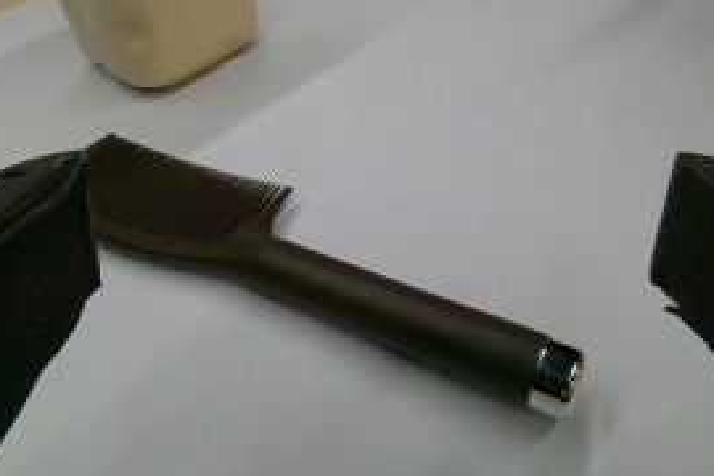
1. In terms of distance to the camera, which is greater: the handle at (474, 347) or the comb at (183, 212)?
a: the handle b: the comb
b
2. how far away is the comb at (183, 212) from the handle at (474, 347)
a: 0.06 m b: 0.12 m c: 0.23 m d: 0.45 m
b
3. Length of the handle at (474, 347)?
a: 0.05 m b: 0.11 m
b
